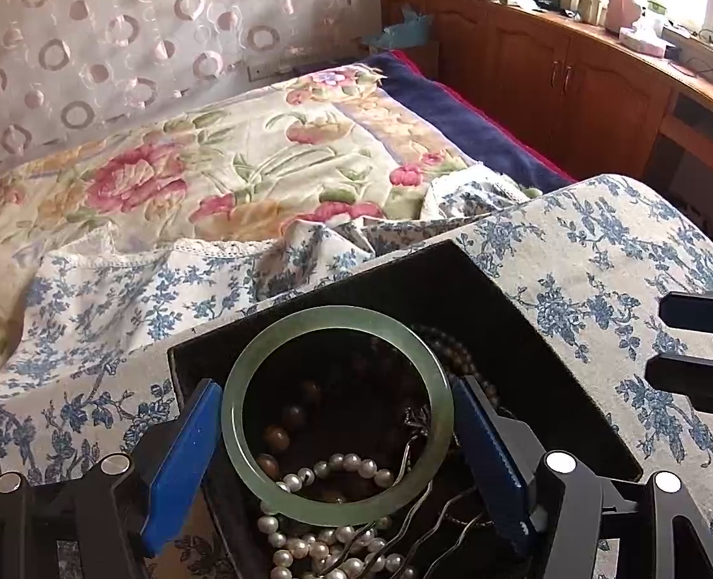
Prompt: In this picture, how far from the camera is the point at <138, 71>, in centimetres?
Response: about 141.0 cm

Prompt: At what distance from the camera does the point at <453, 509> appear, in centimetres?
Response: about 14.1 cm

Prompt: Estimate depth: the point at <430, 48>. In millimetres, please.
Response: about 1525 mm

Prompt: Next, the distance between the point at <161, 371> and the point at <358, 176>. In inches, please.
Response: about 26.0 in

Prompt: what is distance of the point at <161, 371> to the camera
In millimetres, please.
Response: about 195 mm

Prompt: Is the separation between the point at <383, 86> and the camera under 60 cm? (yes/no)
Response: no

